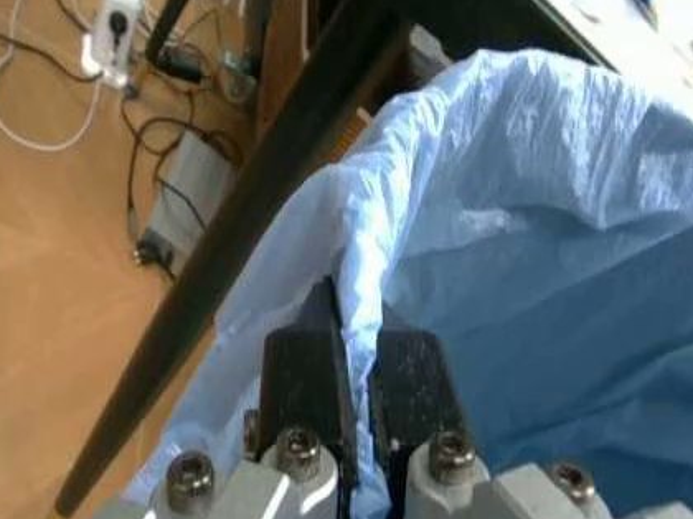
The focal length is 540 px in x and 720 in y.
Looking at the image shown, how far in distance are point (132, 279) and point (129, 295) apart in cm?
3.1

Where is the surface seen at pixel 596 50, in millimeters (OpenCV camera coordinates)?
(133, -83, 304)

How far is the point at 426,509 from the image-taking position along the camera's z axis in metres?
0.080

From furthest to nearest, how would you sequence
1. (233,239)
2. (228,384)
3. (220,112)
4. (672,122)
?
(220,112), (233,239), (672,122), (228,384)

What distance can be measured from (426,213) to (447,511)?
111 mm

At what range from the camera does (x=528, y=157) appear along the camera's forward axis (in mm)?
182

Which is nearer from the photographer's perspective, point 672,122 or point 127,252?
point 672,122

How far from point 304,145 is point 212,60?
3.585ft

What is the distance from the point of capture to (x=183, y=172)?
1.106 m

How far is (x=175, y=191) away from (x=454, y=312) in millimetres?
939

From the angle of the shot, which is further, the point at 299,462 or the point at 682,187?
the point at 682,187

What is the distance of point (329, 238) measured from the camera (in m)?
0.131

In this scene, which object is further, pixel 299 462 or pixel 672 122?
pixel 672 122

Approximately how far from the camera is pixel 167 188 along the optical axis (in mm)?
1057

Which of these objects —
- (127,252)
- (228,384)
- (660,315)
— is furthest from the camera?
(127,252)

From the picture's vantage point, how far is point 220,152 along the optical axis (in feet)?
4.094

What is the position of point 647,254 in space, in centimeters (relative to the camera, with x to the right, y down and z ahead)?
(11.2, -0.1, 21.0)

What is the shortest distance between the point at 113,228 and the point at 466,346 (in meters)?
0.914

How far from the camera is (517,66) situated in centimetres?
16.3

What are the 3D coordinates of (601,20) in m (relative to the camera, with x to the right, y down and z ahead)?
(0.143, -0.100, 0.320)

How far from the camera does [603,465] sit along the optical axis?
0.796 feet

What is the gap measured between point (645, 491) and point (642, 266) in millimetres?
78

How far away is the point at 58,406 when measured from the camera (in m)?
0.783
